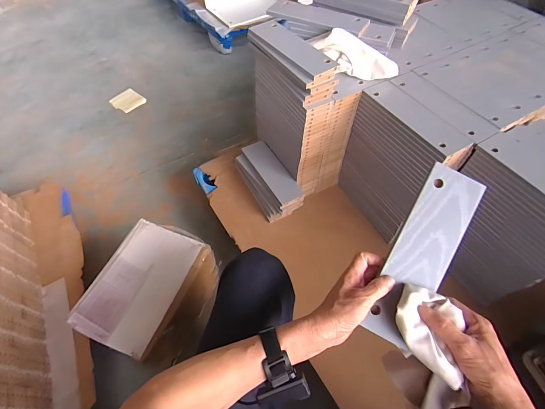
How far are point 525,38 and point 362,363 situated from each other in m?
0.954

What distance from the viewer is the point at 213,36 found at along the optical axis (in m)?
1.671

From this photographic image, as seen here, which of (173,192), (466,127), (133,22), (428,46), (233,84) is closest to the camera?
(466,127)

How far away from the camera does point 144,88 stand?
60.56 inches

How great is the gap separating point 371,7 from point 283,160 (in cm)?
46.4

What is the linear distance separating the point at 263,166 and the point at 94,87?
1166 millimetres

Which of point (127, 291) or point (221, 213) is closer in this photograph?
point (127, 291)

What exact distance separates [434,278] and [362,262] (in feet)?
0.344

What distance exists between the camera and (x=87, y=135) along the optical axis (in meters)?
1.394

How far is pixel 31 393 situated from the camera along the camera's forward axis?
0.638m

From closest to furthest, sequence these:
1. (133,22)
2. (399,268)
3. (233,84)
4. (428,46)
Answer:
(399,268), (428,46), (233,84), (133,22)

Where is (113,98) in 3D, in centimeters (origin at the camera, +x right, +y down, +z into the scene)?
(-79.3, -53.0, 151.4)

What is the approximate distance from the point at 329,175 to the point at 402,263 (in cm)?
58.3

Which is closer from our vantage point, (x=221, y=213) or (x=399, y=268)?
(x=399, y=268)

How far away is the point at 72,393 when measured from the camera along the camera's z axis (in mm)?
714

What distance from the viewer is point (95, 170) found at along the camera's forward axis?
1.279 meters

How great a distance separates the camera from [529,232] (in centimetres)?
62.5

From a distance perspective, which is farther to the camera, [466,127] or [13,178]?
[13,178]

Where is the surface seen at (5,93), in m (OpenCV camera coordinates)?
(-1.386, -0.577, 1.563)

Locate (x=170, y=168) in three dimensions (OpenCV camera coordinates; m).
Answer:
(-0.431, -0.153, 1.282)

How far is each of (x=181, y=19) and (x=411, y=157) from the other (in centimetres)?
183.4

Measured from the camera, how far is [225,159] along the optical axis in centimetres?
109.9

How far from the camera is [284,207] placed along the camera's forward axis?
0.917 metres
